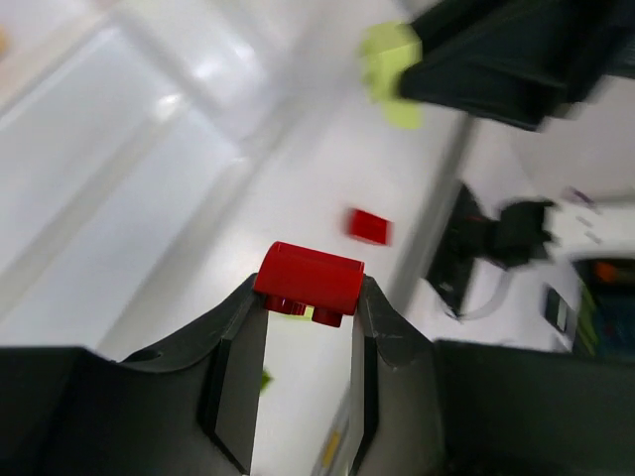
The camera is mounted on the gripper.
Input: From where this photo was taken, how far away is the red lego at pixel (310, 282)? Answer in a sentence.
Output: From where the picture was taken, the red lego at pixel (310, 282) is about 122 millimetres away.
Input: How much farther away does the spot at (617, 155) sit than the spot at (97, 51)? Answer in a sentence.
Output: The additional distance from the camera to the spot at (617, 155), beyond the spot at (97, 51), is 401 millimetres.
Input: Report the depth value at the spot at (221, 141). Answer in a sentence.
Output: The camera sees the spot at (221, 141) at a depth of 364 millimetres.
Input: does the camera sit more than 2000 millimetres from the spot at (486, 124)
Output: no
